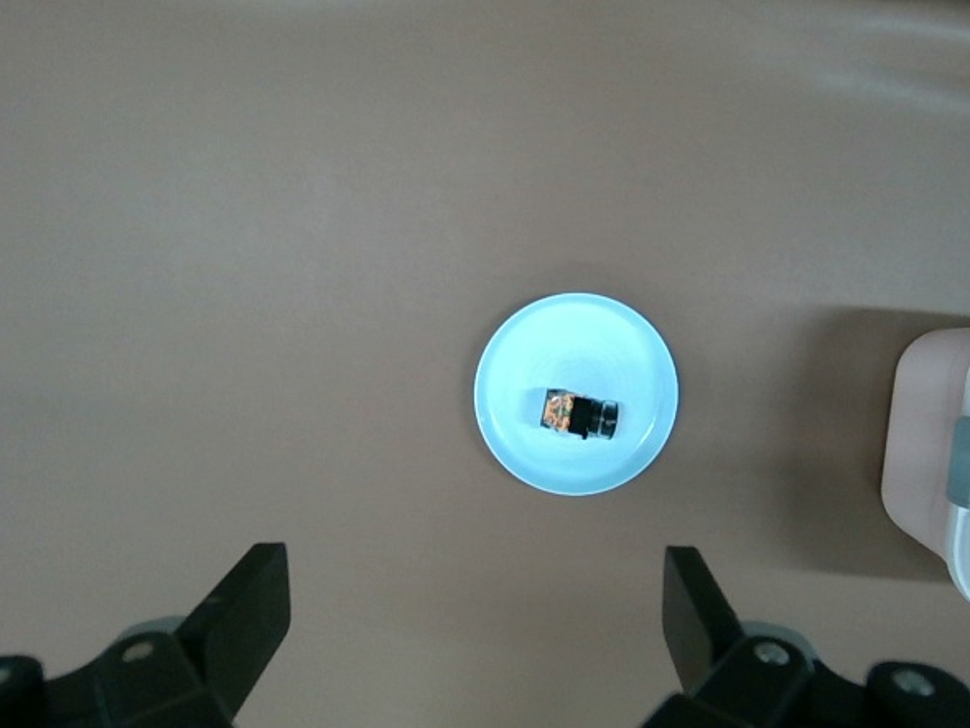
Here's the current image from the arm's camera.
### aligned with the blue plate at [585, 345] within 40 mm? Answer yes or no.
no

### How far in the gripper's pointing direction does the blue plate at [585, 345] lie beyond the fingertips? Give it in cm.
about 43.5 cm

